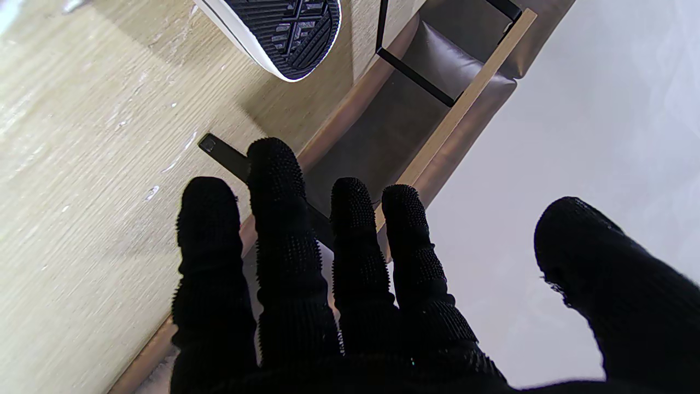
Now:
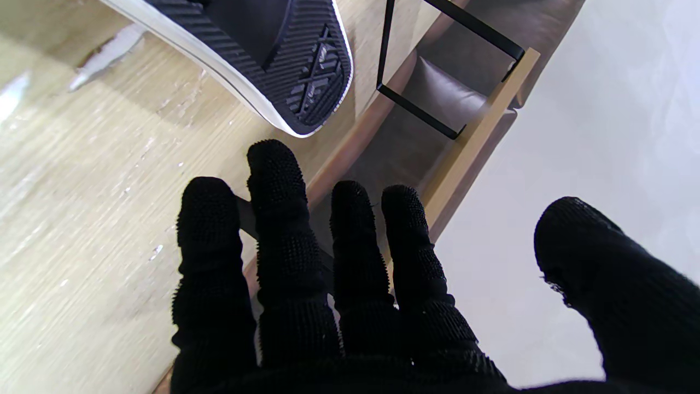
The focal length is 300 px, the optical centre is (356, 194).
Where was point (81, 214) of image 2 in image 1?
[78, 142]
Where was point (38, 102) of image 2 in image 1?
[35, 20]
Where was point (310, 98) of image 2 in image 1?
[297, 40]
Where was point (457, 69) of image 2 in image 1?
[460, 35]
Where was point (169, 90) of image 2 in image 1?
[160, 25]
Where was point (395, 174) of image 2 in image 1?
[391, 140]
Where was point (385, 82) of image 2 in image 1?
[385, 46]
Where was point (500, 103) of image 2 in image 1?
[493, 63]
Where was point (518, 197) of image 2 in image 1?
[511, 168]
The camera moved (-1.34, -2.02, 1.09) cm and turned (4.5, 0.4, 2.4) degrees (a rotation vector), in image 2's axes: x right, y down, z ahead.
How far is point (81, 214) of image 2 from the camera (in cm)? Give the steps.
In image 1: (78, 142)
Lens distortion: small
Without the rotation = (78, 142) rotated by (-4.5, -0.4, -2.4) degrees = (75, 177)
Shift in y = 177 − 214 = -37 px
Pixels from centre = 177 − 194 = -17 px
Depth = (focal length × move down − pixels from centre × move ahead) ÷ shift = (300 × (-2.02) − (-17) × 1.09) ÷ (-37) = (-606 − (-18.53)) ÷ (-37) = -587.47 ÷ (-37) = 15.9 cm
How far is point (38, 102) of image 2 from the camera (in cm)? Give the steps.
In image 1: (35, 20)
Lens distortion: too large to triangulate
Estimated depth ≈ 10.9 cm
